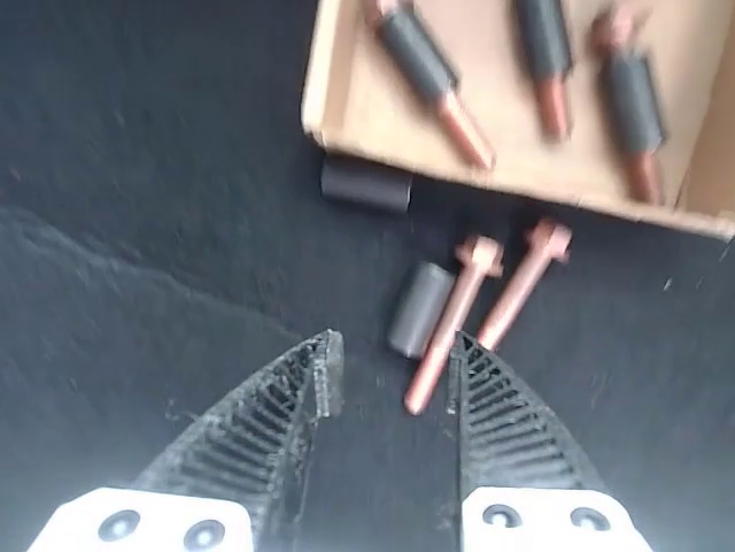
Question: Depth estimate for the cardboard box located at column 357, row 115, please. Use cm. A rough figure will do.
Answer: 22 centimeters

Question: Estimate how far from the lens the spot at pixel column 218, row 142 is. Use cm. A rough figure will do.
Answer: 24 centimeters

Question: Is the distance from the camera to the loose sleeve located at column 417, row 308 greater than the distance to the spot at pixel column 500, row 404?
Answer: yes

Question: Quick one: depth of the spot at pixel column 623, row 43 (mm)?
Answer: 205 millimeters

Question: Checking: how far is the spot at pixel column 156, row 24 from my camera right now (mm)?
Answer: 235 millimeters

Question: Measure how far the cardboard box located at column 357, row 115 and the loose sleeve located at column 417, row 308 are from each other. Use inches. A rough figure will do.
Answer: 3 inches

